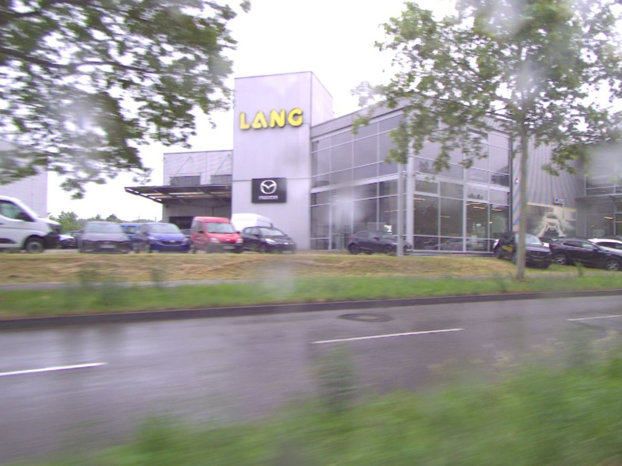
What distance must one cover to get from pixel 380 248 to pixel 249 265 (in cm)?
876

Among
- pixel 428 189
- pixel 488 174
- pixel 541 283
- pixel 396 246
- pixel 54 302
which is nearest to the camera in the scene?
pixel 54 302

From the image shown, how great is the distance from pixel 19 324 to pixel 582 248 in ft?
92.4

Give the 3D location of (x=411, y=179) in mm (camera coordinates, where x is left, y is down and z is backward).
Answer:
(-6293, -3216, -30162)

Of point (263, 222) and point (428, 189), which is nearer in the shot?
point (428, 189)

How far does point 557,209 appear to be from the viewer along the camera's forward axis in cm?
4005

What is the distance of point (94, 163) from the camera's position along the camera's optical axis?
580 inches

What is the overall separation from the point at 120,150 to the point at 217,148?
36129mm

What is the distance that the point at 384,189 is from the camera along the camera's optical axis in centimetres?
3525

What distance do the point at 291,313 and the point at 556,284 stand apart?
29.6 ft

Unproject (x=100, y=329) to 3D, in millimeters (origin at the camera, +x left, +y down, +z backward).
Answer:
(3920, 1732, -9185)

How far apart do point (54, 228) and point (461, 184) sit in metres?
24.5

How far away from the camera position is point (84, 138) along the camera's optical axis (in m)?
13.2

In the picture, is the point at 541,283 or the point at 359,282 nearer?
the point at 359,282

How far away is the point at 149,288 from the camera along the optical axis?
1040cm

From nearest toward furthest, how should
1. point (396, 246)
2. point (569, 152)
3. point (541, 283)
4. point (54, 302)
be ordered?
point (54, 302), point (541, 283), point (569, 152), point (396, 246)

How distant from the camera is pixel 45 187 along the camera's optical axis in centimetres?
5184

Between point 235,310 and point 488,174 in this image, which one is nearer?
point 235,310

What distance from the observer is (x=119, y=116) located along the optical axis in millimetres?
12219

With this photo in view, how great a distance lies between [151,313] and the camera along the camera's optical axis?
9.22 meters

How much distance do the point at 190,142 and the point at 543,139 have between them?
43.6 ft

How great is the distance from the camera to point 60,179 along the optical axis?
13374mm

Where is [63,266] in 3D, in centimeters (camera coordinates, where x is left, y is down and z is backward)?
(789, 103, -1580)
